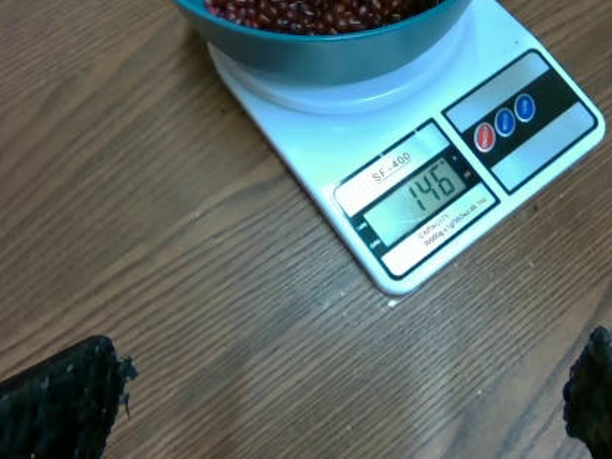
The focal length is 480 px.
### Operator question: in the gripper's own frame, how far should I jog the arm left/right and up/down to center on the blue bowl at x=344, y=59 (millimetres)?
3 millimetres left and 37 millimetres up

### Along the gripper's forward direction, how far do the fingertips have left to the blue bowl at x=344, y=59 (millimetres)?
122 millimetres

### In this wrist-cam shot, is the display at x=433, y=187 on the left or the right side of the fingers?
right

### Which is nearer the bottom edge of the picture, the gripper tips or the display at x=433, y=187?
the gripper tips

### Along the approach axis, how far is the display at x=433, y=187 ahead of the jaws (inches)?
5.8 inches

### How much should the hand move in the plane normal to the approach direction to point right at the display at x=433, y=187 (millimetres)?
40 millimetres right and 30 millimetres down

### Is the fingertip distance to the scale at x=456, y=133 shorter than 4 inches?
no

